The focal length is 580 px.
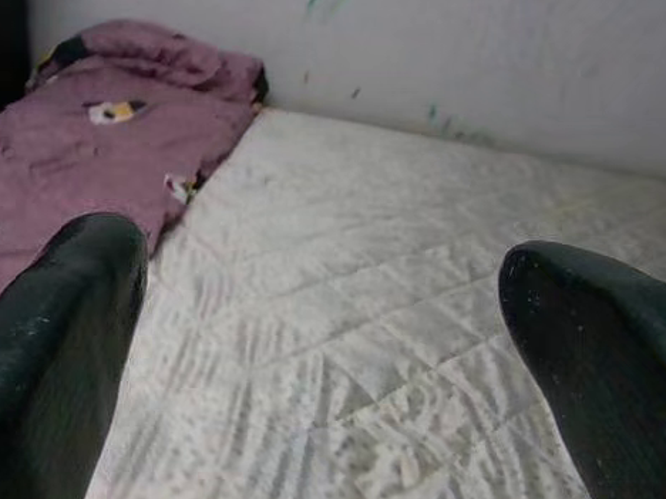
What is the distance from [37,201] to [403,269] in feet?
1.69

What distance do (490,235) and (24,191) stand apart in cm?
70.5

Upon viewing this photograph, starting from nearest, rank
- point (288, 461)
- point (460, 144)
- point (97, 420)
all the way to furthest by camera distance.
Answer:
point (97, 420), point (288, 461), point (460, 144)

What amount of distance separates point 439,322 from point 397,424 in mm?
183

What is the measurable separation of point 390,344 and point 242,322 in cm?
17.3

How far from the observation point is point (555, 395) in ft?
0.30

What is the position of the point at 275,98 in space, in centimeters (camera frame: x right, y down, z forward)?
(-13.2, -34.2, 129.8)

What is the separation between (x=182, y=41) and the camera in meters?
1.19

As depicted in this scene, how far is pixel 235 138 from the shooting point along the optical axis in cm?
107.2

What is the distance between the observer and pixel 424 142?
4.099ft

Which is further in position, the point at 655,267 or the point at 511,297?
the point at 655,267

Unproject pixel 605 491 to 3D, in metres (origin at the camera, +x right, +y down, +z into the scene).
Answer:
(0.035, 0.031, 0.078)

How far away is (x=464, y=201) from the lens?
1036 mm

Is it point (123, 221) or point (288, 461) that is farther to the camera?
point (288, 461)

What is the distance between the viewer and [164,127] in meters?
1.01

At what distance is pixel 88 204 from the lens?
2.564 ft

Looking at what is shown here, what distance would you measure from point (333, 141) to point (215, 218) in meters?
0.40

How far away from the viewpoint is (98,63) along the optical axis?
1.18 meters

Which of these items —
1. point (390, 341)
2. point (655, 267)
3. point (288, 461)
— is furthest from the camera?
point (655, 267)

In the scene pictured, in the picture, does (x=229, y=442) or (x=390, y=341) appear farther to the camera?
(x=390, y=341)

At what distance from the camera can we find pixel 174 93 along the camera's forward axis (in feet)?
3.77

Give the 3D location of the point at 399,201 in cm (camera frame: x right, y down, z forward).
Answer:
(11.1, -8.2, 99.4)

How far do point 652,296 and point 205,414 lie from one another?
20.73 inches
